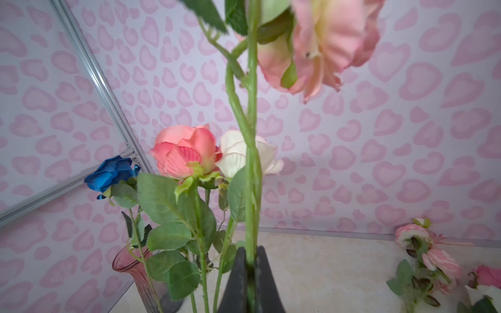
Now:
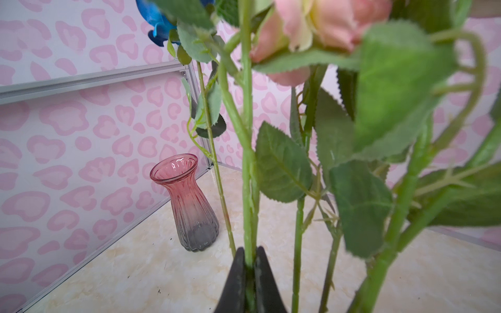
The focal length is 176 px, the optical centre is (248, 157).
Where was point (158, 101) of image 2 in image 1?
hidden
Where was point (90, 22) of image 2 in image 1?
[44, 147]
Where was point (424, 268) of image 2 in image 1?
[332, 268]
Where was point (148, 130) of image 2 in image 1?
[107, 218]
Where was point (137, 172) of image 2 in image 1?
[101, 260]
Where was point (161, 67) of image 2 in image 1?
hidden
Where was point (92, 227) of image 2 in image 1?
out of view
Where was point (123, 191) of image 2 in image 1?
[88, 285]
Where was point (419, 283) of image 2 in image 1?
[328, 282]
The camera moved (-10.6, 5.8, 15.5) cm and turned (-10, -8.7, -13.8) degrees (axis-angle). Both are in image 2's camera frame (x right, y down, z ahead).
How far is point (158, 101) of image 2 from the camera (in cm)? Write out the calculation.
Same point in image 1: hidden, so can't triangulate
Estimated depth ~ 61.8 cm
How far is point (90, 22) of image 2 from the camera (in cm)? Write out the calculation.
Same point in image 1: (44, 147)
Lens distortion: small, but non-square pixels can throw off triangulation
Estimated depth ~ 44.9 cm
